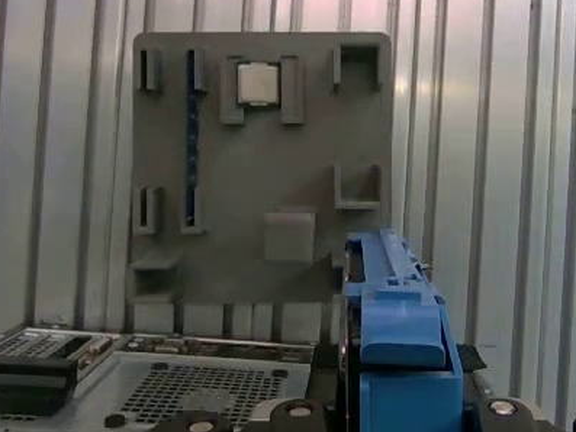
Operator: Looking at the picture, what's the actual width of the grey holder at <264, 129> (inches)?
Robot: 8 inches
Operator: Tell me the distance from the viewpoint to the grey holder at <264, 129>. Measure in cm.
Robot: 46 centimetres
